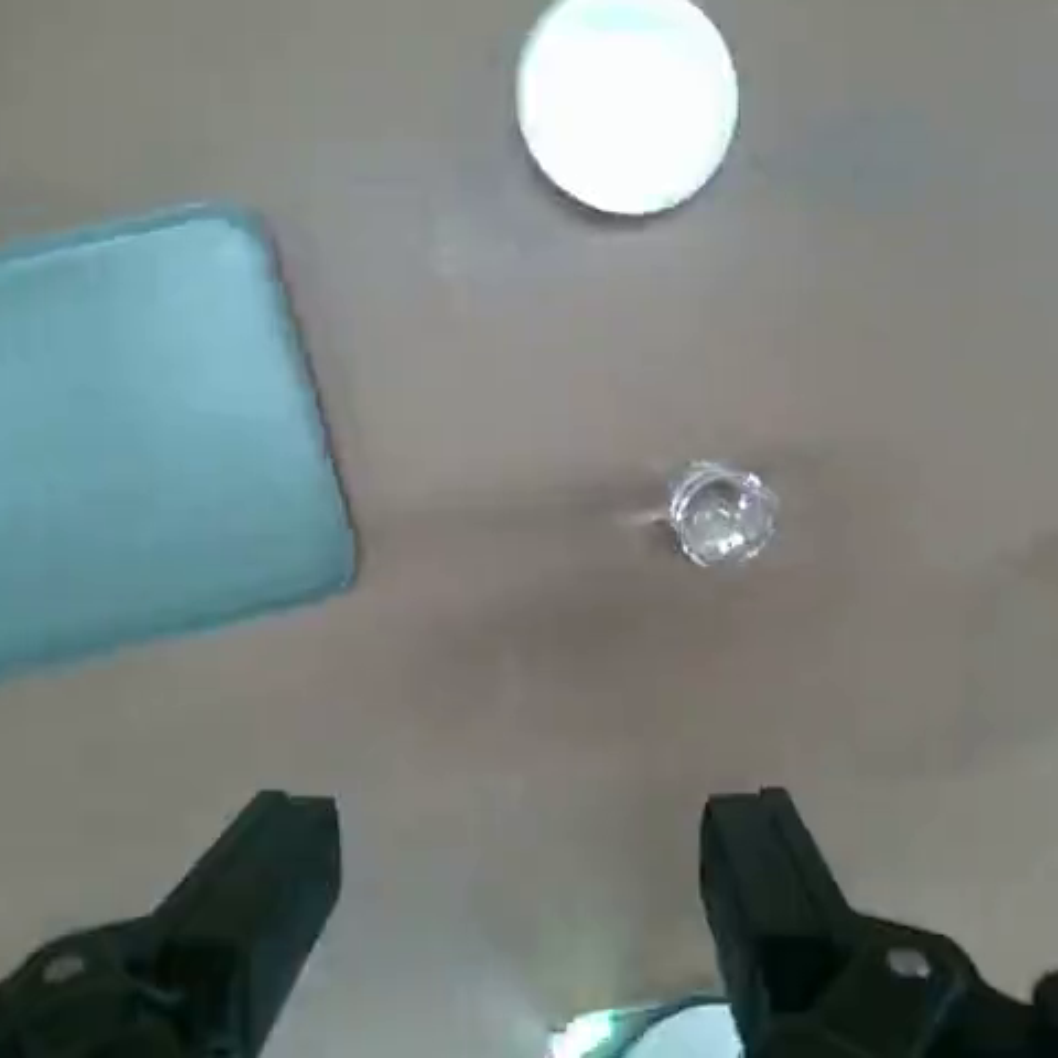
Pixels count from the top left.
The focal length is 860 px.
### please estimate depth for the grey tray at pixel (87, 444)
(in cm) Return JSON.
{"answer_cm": 52.2}

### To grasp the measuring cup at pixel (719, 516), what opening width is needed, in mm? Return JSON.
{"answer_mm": 72}

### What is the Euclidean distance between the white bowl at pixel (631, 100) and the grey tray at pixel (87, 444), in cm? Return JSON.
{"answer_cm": 38.6}

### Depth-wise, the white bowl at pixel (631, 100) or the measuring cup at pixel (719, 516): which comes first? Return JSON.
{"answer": "white bowl"}

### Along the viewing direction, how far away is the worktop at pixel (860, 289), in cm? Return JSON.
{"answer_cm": 55.0}

